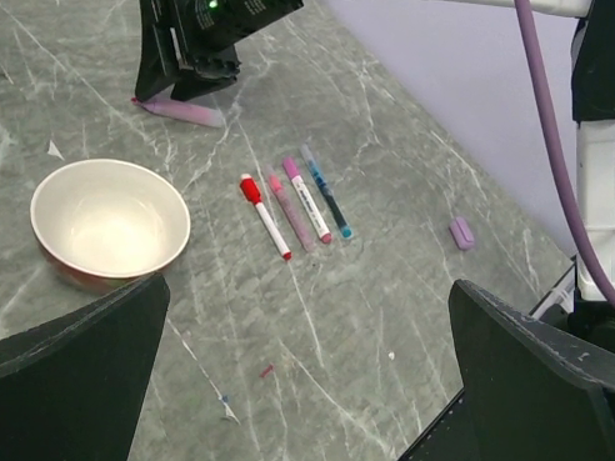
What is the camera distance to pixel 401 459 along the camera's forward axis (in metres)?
0.432

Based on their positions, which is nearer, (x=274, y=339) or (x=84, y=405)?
(x=84, y=405)

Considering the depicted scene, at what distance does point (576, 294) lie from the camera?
1.614ft

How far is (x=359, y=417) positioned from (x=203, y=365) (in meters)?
0.147

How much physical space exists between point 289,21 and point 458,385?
64.0 centimetres

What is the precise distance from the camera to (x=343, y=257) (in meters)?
0.549

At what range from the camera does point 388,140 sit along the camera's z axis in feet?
2.423

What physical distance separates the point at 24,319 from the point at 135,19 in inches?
17.58

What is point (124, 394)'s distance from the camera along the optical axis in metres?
0.122

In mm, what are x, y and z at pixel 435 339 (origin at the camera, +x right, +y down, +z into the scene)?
(141, 120, 532)

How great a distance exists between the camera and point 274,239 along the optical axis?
1.699ft

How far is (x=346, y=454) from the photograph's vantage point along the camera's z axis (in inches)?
16.20

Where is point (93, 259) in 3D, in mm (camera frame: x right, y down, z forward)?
(-177, 24, 411)

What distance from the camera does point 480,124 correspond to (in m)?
0.844

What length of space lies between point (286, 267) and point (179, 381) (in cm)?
16.3

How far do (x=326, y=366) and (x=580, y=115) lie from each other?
30.4 cm

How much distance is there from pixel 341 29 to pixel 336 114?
0.274 metres

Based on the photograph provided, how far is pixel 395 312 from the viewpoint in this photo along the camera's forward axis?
1.744 ft

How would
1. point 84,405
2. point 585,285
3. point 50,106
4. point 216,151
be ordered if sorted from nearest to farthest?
point 84,405 → point 585,285 → point 50,106 → point 216,151

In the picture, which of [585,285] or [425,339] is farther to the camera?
[425,339]

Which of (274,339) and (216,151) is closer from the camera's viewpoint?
(274,339)

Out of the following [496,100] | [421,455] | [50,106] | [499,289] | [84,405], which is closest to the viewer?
[84,405]

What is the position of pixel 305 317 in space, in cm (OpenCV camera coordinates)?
(-0.2, 8.5, 47.8)
